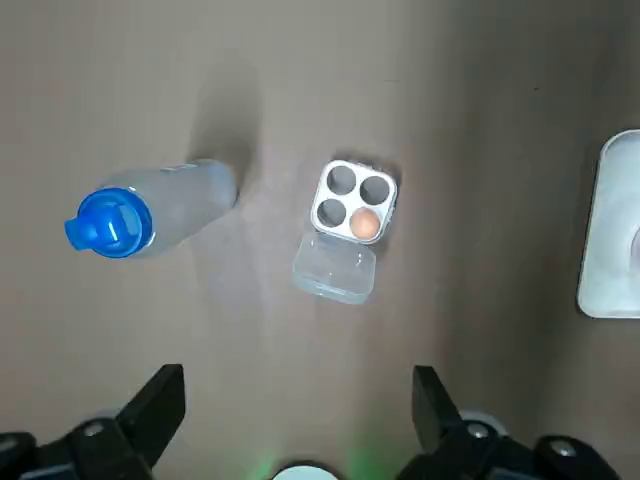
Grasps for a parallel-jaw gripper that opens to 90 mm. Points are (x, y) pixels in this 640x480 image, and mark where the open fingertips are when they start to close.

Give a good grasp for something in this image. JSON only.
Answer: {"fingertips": [[109, 173], [149, 264]]}

